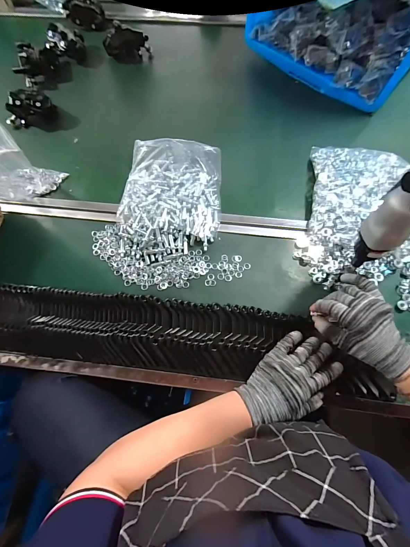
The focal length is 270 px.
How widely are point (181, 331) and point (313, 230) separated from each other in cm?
30.4

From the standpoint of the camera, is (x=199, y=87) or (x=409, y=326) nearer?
(x=409, y=326)

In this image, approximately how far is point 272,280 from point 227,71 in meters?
0.602

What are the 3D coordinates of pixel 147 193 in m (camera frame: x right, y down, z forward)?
(-0.113, -0.158, 0.523)

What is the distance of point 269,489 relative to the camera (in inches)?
8.39

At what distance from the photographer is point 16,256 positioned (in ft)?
1.730

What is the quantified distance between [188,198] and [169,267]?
142 millimetres

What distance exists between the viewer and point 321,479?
22.1 centimetres

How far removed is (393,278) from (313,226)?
6.52 inches

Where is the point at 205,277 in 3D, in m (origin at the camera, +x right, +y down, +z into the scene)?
(0.001, 0.007, 0.493)

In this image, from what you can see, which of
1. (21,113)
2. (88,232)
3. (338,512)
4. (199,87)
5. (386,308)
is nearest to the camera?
(338,512)

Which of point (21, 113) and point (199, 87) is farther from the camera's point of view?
point (199, 87)

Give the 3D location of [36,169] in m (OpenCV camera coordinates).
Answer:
(-0.371, -0.230, 0.588)

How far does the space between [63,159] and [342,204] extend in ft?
1.966

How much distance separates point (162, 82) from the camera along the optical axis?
71.6 cm

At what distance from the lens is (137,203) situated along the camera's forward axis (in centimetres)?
51.6

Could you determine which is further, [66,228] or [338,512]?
[66,228]

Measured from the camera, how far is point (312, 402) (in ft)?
1.309

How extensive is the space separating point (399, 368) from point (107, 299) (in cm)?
42.6

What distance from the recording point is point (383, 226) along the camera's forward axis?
13.49 inches

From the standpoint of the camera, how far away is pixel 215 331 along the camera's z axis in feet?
1.433

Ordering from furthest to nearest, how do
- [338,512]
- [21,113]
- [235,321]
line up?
[21,113] → [235,321] → [338,512]

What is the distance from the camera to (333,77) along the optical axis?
0.621 meters
